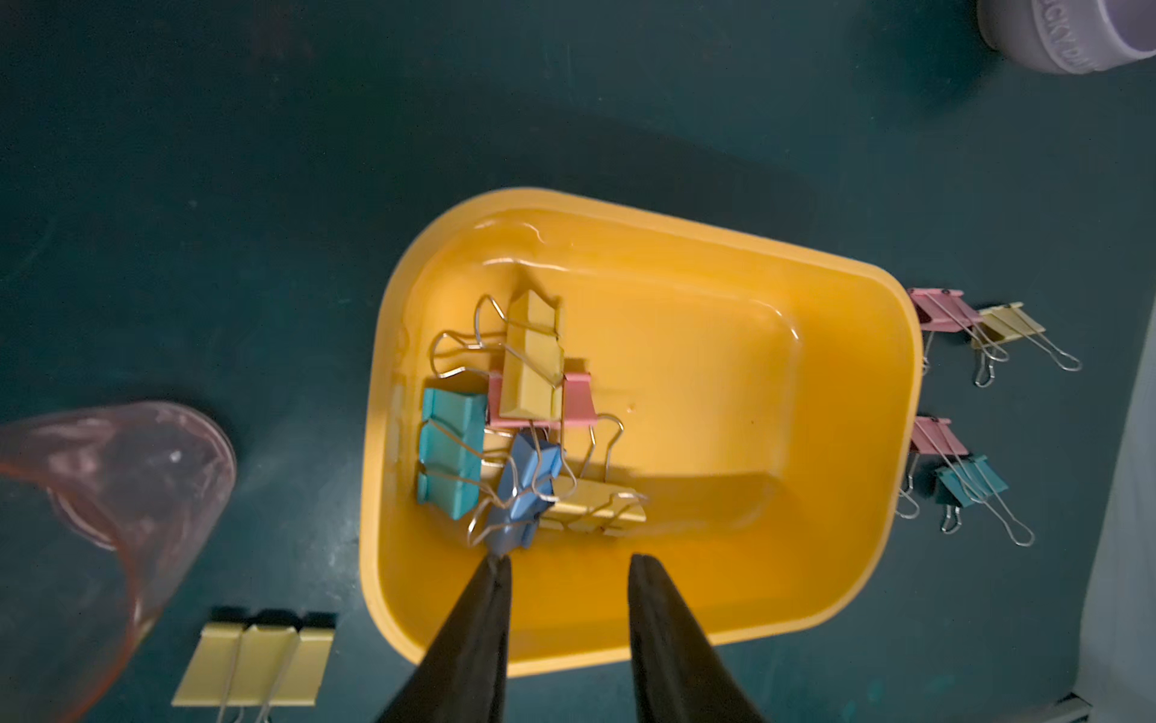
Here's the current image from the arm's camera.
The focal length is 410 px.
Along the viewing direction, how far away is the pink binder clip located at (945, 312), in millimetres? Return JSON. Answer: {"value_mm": 272}
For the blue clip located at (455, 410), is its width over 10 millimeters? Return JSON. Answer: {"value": true}
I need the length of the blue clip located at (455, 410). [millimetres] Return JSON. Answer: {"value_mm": 50}
